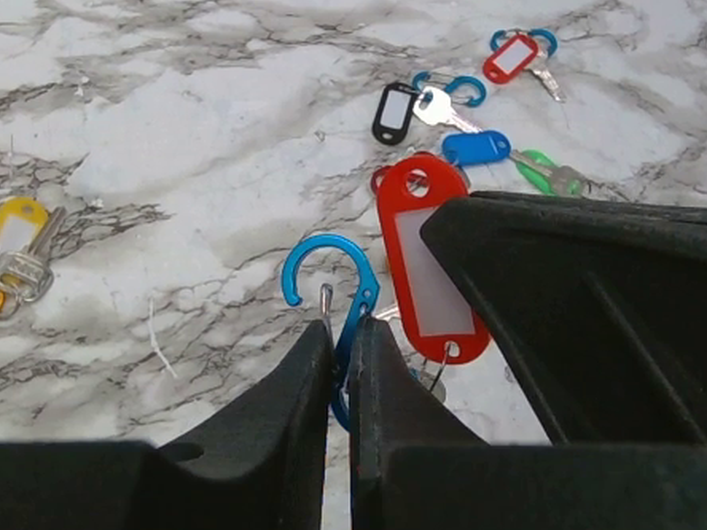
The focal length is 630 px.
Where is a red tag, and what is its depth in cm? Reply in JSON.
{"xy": [445, 331], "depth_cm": 15.0}
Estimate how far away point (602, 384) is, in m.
0.117
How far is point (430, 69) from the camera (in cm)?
42.6
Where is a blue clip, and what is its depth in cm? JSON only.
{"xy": [424, 77], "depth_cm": 41.6}
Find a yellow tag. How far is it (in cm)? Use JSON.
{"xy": [21, 217], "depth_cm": 30.6}
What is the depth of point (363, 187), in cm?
36.9
